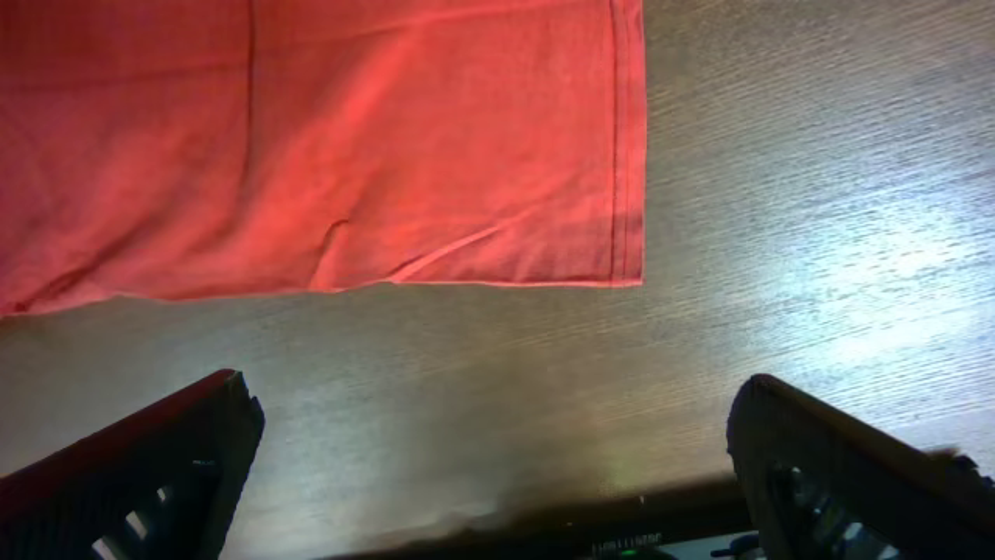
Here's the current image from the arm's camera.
Only counting the approach direction, the cloth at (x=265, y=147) is forward of the fingertip plane by 20 centimeters.
From the hand's current position, the cloth is to the left.
For the arm to point straight at the cloth, its up/down shift in the gripper's own frame is 2 centimeters up.
